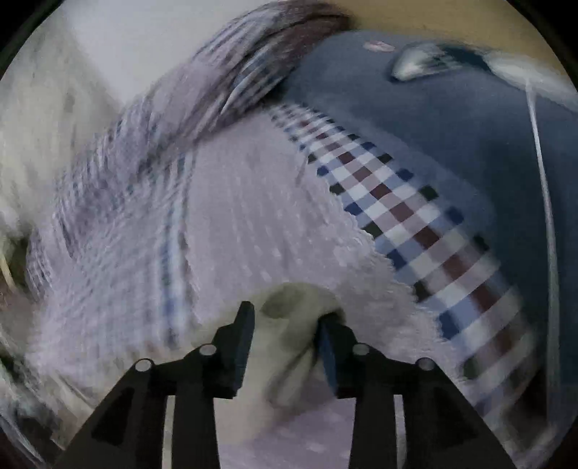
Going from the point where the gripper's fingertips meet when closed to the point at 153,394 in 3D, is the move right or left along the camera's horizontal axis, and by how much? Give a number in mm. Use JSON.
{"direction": "left", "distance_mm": 45}

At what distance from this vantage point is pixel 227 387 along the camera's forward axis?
6.4cm

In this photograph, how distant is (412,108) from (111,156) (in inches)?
31.48

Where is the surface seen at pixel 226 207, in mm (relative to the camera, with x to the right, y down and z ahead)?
(-98, -70, 361)

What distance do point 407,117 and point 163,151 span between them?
2.065ft

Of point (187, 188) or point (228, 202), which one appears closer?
point (228, 202)

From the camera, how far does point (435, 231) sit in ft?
0.687

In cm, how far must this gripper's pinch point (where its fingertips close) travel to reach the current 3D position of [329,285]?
10.8

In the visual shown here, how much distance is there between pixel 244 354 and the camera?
0.286 feet

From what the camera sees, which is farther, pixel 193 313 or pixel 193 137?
pixel 193 137

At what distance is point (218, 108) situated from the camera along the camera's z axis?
518 millimetres

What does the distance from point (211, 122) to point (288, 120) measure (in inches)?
8.93

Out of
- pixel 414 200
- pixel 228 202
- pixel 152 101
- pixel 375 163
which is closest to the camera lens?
pixel 414 200

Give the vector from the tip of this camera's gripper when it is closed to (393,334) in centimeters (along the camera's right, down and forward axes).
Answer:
(9.6, 3.9, 4.3)

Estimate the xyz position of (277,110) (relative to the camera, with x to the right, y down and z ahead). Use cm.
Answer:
(-2.3, -41.6, 57.3)

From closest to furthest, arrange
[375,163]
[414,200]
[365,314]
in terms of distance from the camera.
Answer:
1. [365,314]
2. [414,200]
3. [375,163]

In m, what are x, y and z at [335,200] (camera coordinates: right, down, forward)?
(0.067, -0.066, 0.291)

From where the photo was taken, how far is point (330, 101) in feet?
1.535

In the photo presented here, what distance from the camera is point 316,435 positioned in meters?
0.134

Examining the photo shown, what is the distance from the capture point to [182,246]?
35.1 cm

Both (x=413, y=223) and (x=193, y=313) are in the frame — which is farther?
(x=193, y=313)

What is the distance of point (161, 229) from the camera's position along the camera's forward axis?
0.412m

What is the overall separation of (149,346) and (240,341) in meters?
0.276

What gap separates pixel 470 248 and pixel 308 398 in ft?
0.725

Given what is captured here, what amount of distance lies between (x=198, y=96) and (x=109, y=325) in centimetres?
60.6

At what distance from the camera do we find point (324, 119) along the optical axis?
438 millimetres

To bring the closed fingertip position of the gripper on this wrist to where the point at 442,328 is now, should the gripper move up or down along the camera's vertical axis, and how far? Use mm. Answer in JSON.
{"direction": "down", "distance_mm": 33}
